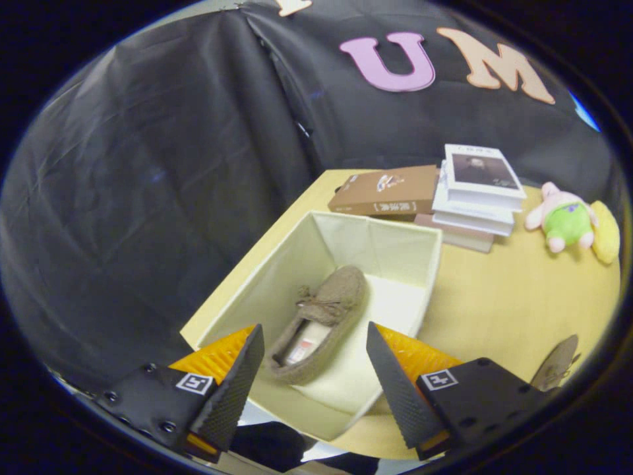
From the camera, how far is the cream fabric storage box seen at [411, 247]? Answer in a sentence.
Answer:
The z-distance from the camera to the cream fabric storage box seen at [411, 247] is 0.251 m.
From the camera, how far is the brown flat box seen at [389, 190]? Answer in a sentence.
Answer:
The z-distance from the camera to the brown flat box seen at [389, 190] is 0.474 m.
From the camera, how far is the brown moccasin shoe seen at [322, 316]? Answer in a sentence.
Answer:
The z-distance from the camera to the brown moccasin shoe seen at [322, 316] is 0.286 m.
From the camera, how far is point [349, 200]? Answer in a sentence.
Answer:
The z-distance from the camera to point [349, 200] is 0.517 m.
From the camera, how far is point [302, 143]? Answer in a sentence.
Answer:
The z-distance from the camera to point [302, 143] is 0.870 m.
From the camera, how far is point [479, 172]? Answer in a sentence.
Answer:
The z-distance from the camera to point [479, 172] is 0.350 m.
